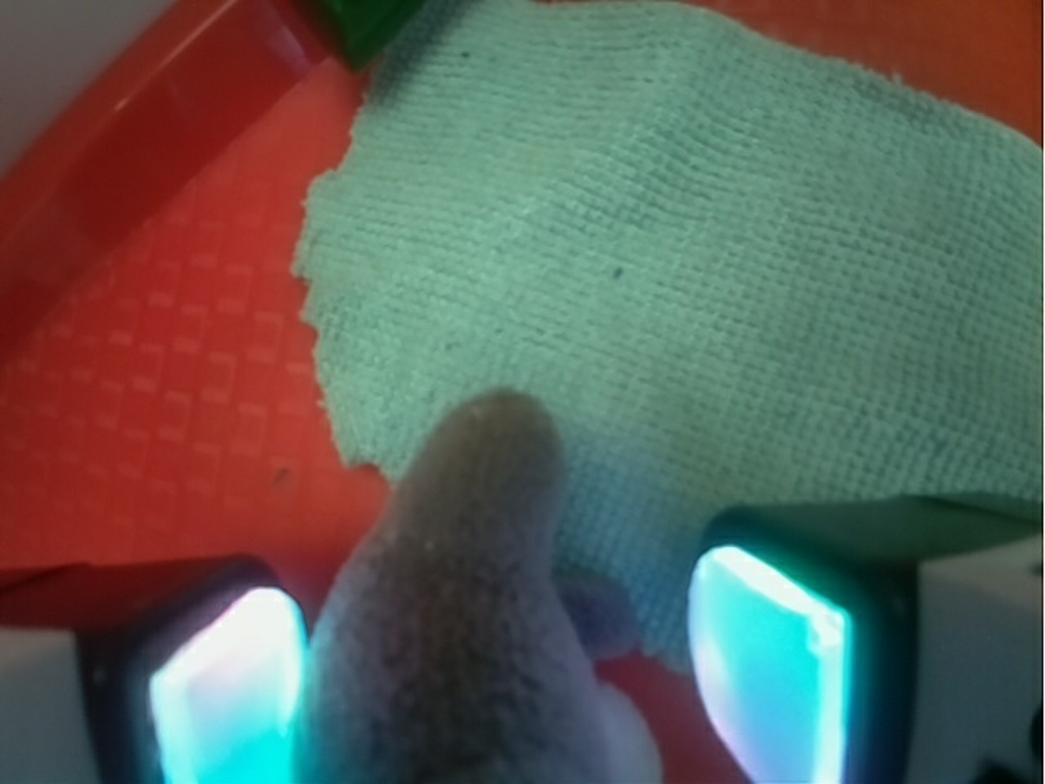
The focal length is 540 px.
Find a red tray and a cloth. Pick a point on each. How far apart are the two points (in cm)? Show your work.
Red tray: pixel (165, 432), depth ≈ 9.2 cm
Cloth: pixel (753, 260), depth ≈ 7.6 cm
Difference in the image plane ≈ 9.8 cm
Depth difference = 9.2 − 7.6 = 1.6 cm
Straight-line distance = √(difference in the image plane² + depth difference²) = √(9.8² + 1.6²) = 9.9 cm
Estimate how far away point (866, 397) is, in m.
0.071
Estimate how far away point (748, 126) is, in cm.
7.7
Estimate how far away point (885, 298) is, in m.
0.072
